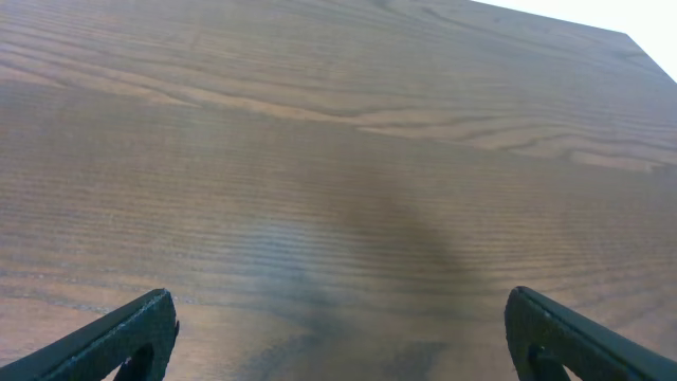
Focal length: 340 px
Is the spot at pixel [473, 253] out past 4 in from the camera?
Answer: Yes.
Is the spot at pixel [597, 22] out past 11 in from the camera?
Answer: Yes.
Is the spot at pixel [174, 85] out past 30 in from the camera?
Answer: No.
